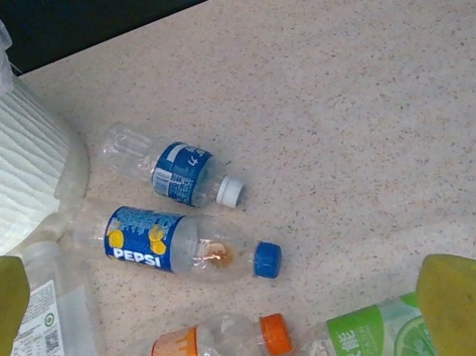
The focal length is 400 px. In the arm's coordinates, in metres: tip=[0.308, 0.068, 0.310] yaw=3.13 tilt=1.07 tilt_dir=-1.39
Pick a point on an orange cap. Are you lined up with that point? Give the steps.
Orange cap: at (272, 324)
Going straight down, the gripper lands at: (332, 347)
Error right in the picture ≈ -0.046 m
Error up in the picture ≈ 0.018 m
Picture right, in the arm's axes = (cos(yaw), sin(yaw)) = (cos(3.13), sin(3.13)) = (-1.000, 0.012)
Picture up, in the arm's axes = (-sin(yaw), cos(yaw)) = (-0.012, -1.000)
Move = error right × picture right + error up × picture up = -0.046 × (-1.000, 0.012) + 0.018 × (-0.012, -1.000) = (0.046, -0.019) m
New position = tip + move = (0.308, 0.068) + (0.046, -0.019) = (0.354, 0.049) m
Distance to move = √(0.046² + (-0.019)²) = 0.050 m
Lined up (within 0.02 m)? 0.050 ≥ 0.02, so no
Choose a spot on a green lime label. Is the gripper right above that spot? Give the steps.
Green lime label: at (386, 334)
Going straight down, the gripper lands at: (332, 347)
Error right in the picture ≈ 0.040 m
Error up in the picture ≈ 0.006 m
Picture right, in the arm's axes = (cos(yaw), sin(yaw)) = (cos(3.13), sin(3.13)) = (-1.000, 0.012)
Picture up, in the arm's axes = (-sin(yaw), cos(yaw)) = (-0.012, -1.000)
Move = error right × picture right + error up × picture up = 0.040 × (-1.000, 0.012) + 0.006 × (-0.012, -1.000) = (-0.040, -0.006) m
New position = tip + move = (0.308, 0.068) + (-0.040, -0.006) = (0.268, 0.062) m
Distance to move = √((-0.040)² + (-0.006)²) = 0.040 m
Lined up (within 0.02 m)? 0.040 ≥ 0.02, so no
